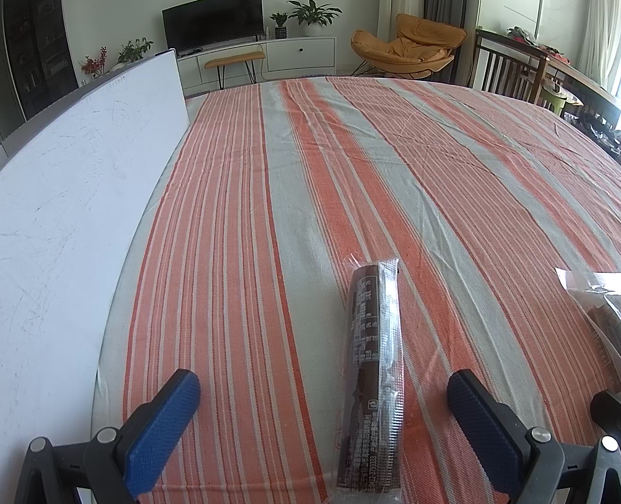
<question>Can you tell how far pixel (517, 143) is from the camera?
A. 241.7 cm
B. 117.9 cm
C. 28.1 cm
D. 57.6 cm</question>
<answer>C</answer>
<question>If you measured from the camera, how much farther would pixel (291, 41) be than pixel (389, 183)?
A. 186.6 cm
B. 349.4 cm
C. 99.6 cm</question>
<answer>A</answer>
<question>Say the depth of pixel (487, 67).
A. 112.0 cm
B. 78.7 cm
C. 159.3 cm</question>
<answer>C</answer>
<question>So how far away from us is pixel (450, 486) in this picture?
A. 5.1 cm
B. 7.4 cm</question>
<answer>B</answer>
